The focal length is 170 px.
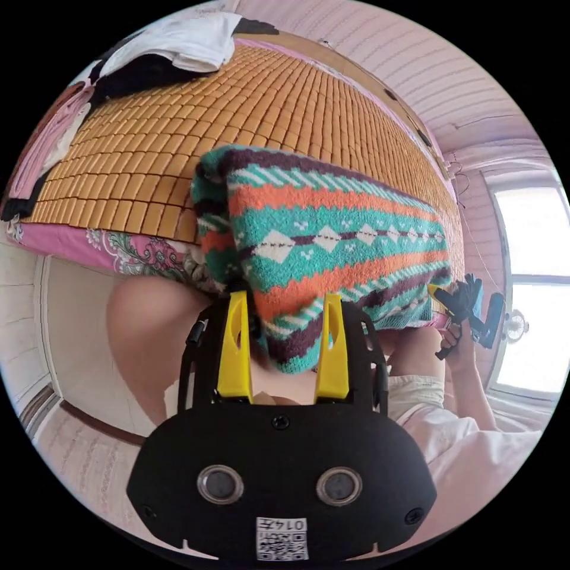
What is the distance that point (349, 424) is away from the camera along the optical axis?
4.4 cm

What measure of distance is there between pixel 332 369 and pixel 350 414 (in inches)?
0.96

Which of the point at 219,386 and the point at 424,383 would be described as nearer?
the point at 219,386

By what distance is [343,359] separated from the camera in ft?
0.242

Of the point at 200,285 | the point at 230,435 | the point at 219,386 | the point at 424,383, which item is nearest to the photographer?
the point at 230,435

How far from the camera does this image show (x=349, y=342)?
3.23 inches

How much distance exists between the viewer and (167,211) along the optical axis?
140mm

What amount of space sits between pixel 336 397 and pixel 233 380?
4.4 centimetres

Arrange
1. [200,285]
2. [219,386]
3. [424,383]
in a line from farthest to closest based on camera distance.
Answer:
[424,383] → [200,285] → [219,386]

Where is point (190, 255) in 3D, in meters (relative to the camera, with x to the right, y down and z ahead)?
(-0.102, -0.038, 0.159)

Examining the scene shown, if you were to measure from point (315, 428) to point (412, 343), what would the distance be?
523 mm

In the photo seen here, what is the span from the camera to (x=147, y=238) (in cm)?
13.7

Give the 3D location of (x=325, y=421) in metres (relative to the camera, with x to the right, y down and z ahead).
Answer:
(0.013, 0.044, 0.045)

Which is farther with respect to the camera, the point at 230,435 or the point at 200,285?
the point at 200,285

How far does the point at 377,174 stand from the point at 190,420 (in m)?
0.458

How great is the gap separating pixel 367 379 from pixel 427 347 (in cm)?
49.7

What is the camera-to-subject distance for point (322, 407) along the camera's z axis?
5.0 cm

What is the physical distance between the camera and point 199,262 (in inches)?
6.46

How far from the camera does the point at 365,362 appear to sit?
0.237 ft

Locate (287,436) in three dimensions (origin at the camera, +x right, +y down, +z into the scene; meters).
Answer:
(0.000, 0.046, 0.042)

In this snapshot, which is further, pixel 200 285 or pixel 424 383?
pixel 424 383

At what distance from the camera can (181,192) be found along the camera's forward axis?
0.472ft

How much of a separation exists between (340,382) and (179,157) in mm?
262
